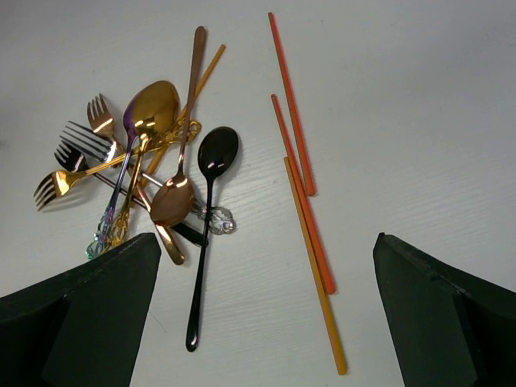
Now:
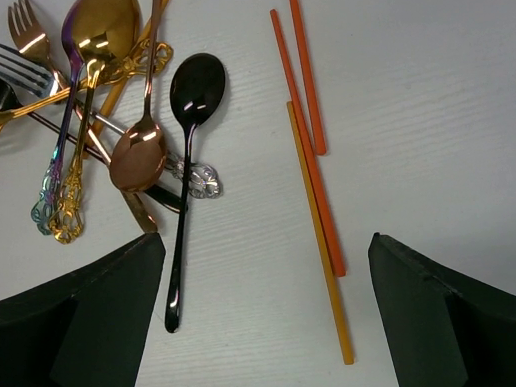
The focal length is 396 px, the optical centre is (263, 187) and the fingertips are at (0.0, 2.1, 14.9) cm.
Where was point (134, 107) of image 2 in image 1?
[171, 167]
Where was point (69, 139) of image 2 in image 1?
[121, 192]
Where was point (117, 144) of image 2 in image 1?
[157, 193]
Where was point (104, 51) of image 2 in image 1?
[152, 128]
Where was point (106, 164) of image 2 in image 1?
[147, 210]
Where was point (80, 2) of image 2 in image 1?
[138, 96]
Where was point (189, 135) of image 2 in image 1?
[211, 185]
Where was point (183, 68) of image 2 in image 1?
[208, 137]
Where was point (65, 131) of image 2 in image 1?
[119, 186]
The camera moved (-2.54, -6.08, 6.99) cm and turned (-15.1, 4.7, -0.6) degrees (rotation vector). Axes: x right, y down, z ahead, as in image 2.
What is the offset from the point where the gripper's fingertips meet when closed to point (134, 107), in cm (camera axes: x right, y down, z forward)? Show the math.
Same point in image 1: (171, 167)
Lens distortion: small
With the camera's turn undone = (171, 167) rotated by (15.1, -4.7, 0.6) degrees = (131, 55)
Parallax in y = 55 − 107 = -52 px
Pixels from centre = 55 − 187 = -132 px
Depth = (focal length × move down − pixels from centre × move ahead) ÷ parallax = (396 × (-6.08) − (-132) × 6.99) ÷ (-52) = (-2407.68 − (-922.68)) ÷ (-52) = -1485 ÷ (-52) = 28.6 cm
Right of the camera = (x − centre x) × depth ÷ focal length = (134 − 263) × 28.6 ÷ 396 = -9.3 cm
Down from the camera = (y − centre y) × depth ÷ focal length = (107 − 187) × 28.6 ÷ 396 = -5.8 cm
From the fingertips = (right, down, depth) − fingertips = (-9.3, -5.8, 28.6) − (0.0, 2.1, 14.9) = (-9.3, -7.9, 13.7) cm
If I closed now, would that point be between the fingertips? no
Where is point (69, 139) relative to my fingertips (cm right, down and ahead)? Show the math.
Same point in image 1: (121, 192)
Lens distortion: small
With the camera's turn undone = (121, 192) rotated by (15.1, -4.7, 0.6) degrees = (78, 82)
Parallax in y = 82 − 139 = -57 px
Pixels from centre = 82 − 187 = -105 px
Depth = (focal length × move down − pixels from centre × move ahead) ÷ parallax = (396 × (-6.08) − (-105) × 6.99) ÷ (-57) = (-2407.68 − (-733.95)) ÷ (-57) = -1673.73 ÷ (-57) = 29.4 cm
Right of the camera = (x − centre x) × depth ÷ focal length = (69 − 263) × 29.4 ÷ 396 = -14.4 cm
Down from the camera = (y − centre y) × depth ÷ focal length = (139 − 187) × 29.4 ÷ 396 = -3.6 cm
From the fingertips = (right, down, depth) − fingertips = (-14.4, -3.6, 29.4) − (0.0, 2.1, 14.9) = (-14.4, -5.7, 14.5) cm
If I closed now, would that point be between the fingertips? no
